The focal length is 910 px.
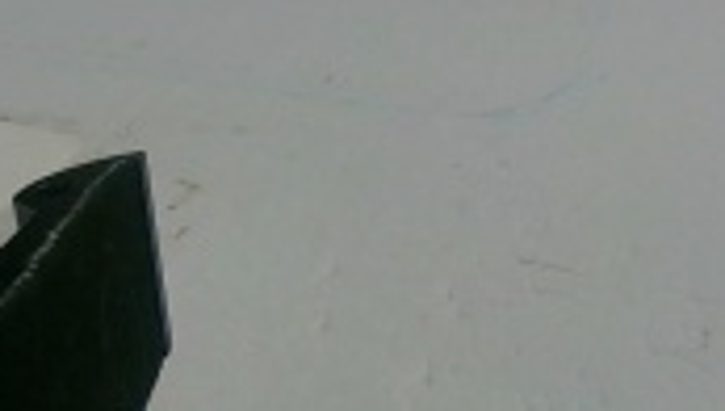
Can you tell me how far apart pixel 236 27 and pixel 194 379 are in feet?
0.601

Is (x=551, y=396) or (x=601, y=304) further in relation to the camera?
(x=601, y=304)

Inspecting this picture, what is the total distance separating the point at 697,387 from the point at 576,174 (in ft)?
0.265

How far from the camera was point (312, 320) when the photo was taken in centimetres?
19.8

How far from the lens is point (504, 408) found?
0.171m

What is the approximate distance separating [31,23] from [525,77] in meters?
0.190

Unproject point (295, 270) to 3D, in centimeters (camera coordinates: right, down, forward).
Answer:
(-1.5, 1.5, 21.4)

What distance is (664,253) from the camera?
0.207 metres

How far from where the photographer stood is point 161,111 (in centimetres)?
28.8

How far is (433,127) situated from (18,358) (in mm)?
197

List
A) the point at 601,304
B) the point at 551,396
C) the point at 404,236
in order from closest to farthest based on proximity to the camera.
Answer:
the point at 551,396, the point at 601,304, the point at 404,236

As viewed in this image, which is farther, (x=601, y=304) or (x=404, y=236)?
(x=404, y=236)

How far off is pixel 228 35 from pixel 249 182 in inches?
4.01

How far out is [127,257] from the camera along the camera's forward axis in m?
0.103

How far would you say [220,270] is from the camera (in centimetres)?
21.7

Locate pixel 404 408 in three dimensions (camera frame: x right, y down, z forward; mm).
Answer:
(8, 39, 174)

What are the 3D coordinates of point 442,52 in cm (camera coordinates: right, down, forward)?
(2.7, -5.1, 30.9)

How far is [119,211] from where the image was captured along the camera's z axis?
0.333 feet

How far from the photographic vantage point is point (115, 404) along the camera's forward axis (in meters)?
0.097

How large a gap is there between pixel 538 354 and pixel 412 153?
0.087 m

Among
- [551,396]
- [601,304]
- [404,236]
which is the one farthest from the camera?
[404,236]

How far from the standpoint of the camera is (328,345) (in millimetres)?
191
